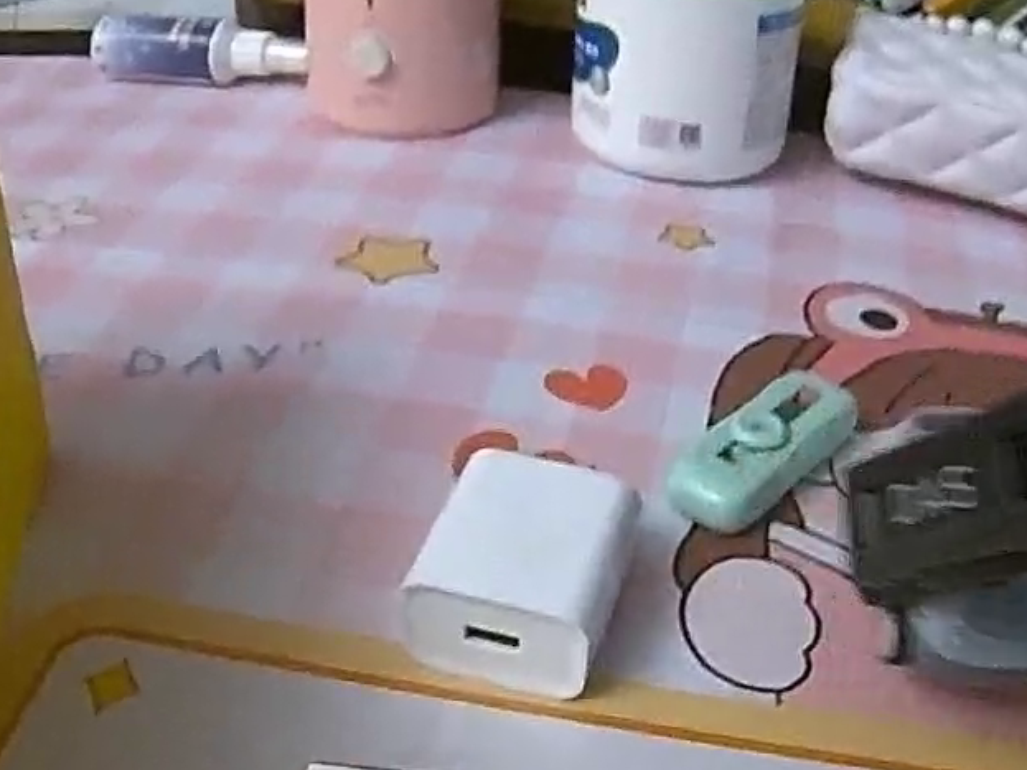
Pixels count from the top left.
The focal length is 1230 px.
which is wider irl, the white charger block at pixel (525, 558) or the white quilted purse at pixel (947, 104)? Answer in JSON.

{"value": "white quilted purse"}

To get the white charger block at pixel (525, 558) over to the white quilted purse at pixel (947, 104), would it have to go right or left in the image? Answer in JSON.

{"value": "right"}

In this wrist-camera image, is the white charger block at pixel (525, 558) closer to the camera than the white quilted purse at pixel (947, 104) or farther from it? Answer in JSON.

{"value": "closer"}

Down or up in the picture: which way must the white charger block at pixel (525, 558) go to end up at the white quilted purse at pixel (947, 104)? Answer in JSON.

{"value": "up"}

